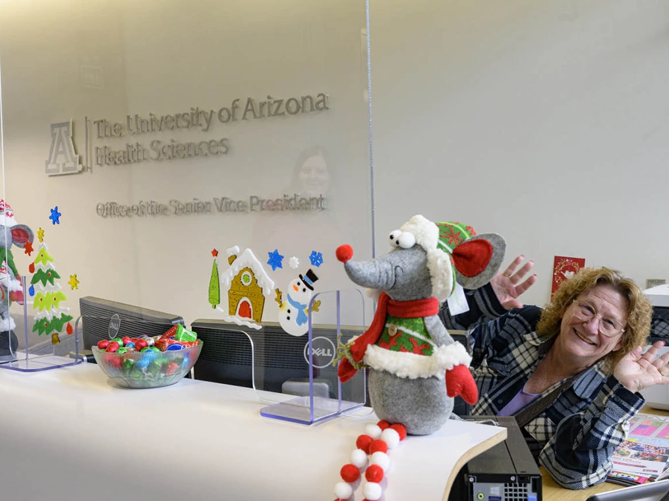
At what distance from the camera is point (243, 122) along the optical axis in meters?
1.38

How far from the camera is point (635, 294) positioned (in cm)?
187

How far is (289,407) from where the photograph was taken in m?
1.27

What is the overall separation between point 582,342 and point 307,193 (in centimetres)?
104

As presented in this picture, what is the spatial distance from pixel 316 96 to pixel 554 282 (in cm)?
215

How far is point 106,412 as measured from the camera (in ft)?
4.50

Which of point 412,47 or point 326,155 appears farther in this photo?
point 412,47

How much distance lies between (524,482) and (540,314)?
3.93ft

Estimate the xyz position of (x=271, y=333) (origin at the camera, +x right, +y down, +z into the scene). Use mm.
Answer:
(-132, 174, 1369)

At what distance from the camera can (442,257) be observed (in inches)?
38.2

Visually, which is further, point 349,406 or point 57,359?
point 57,359

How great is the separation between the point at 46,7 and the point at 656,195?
2467 millimetres

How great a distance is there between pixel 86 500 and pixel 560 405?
1223 mm

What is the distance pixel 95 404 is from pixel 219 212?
0.50 m

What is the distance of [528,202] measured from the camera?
3.13m

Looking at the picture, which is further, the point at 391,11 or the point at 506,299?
the point at 391,11

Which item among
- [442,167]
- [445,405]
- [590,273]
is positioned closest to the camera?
[445,405]

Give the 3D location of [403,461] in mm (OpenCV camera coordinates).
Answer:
(100, 307, 955)

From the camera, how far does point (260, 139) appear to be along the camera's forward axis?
1.36m

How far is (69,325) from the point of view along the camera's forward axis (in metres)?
1.87

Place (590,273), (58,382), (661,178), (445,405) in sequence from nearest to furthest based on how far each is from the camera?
(445,405)
(58,382)
(590,273)
(661,178)

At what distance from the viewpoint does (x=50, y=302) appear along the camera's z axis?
190cm

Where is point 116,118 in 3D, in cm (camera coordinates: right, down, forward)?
(-58, -35, 174)
